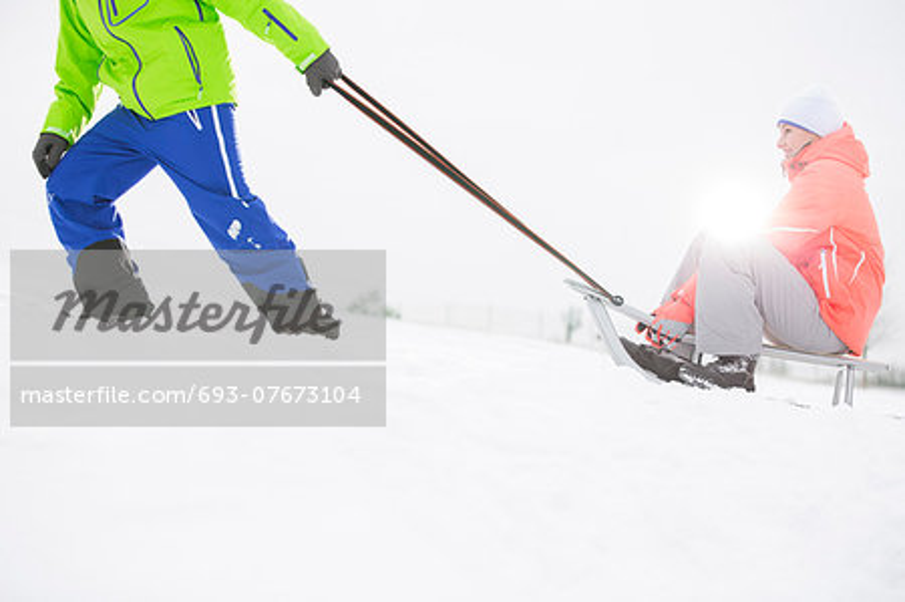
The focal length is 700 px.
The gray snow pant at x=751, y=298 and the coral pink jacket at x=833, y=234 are 1 ft apart.
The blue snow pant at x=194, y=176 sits 7 ft from the camera.
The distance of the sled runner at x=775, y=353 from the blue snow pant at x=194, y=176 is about 6 ft.
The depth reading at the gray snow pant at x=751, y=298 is 7 ft.
